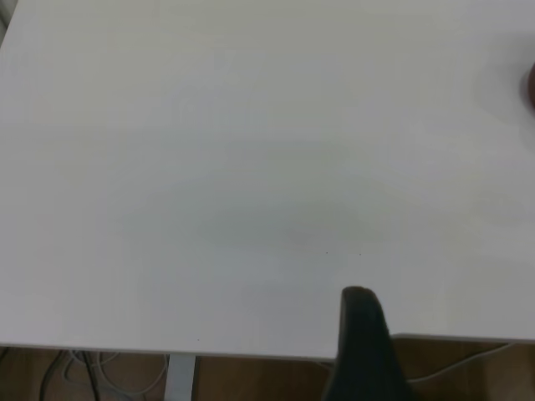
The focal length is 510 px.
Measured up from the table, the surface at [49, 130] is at 0 mm.
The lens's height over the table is 459 mm.
